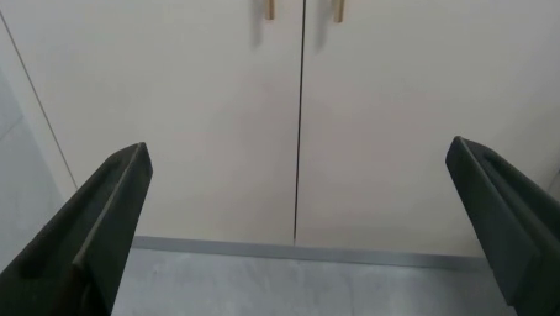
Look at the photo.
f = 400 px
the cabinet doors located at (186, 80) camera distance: 55.5 cm
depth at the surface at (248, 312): 76.7 cm
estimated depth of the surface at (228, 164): 64.3 cm
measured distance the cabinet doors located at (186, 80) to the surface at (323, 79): 18.9 cm
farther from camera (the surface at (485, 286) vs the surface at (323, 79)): The surface at (485, 286)
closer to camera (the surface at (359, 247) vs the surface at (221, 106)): The surface at (221, 106)
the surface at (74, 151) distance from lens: 65.2 cm
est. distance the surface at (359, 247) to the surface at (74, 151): 53.1 cm
